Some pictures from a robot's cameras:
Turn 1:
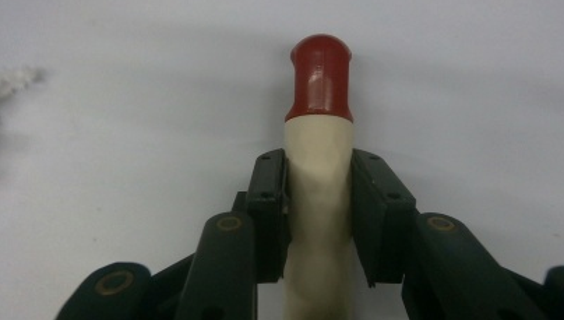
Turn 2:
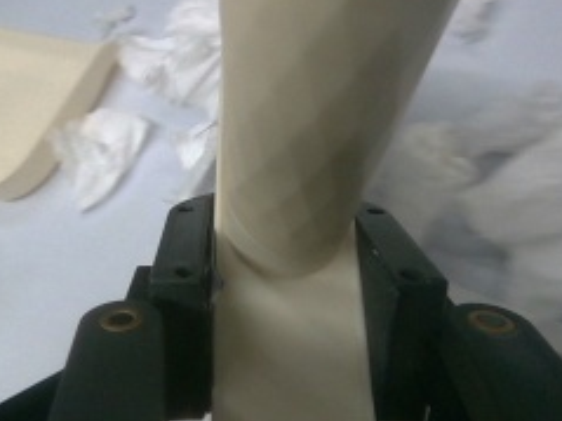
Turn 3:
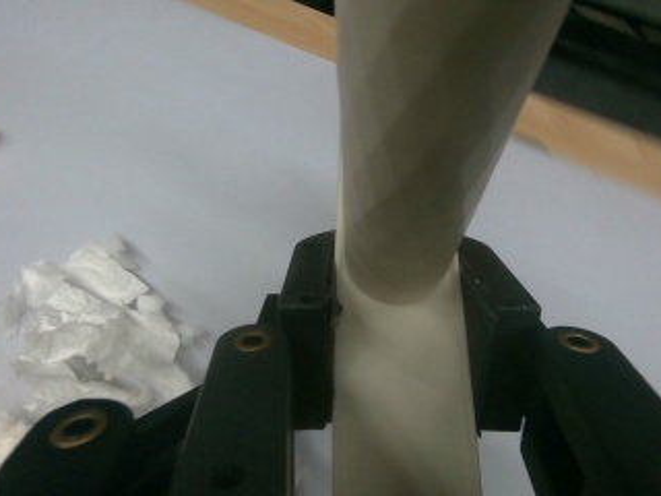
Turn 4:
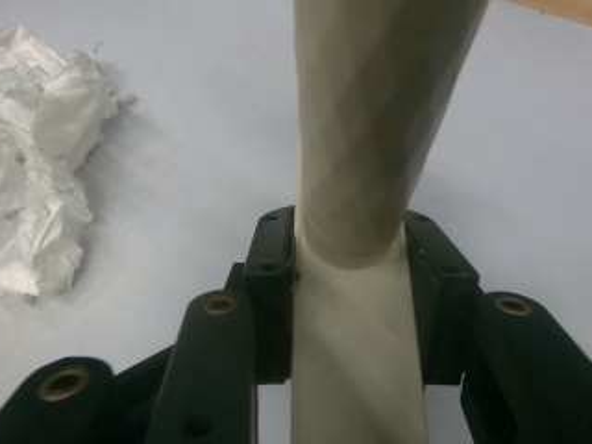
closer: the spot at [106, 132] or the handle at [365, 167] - The handle at [365, 167].
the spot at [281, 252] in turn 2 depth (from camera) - 0.08 m.
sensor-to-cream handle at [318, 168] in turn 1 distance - 0.09 m.
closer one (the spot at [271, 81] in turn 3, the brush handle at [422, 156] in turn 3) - The brush handle at [422, 156] in turn 3.
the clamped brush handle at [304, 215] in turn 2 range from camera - 0.07 m.
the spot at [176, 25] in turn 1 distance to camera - 0.13 m.
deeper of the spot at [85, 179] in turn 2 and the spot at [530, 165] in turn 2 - The spot at [85, 179] in turn 2.
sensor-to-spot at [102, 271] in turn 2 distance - 0.21 m.
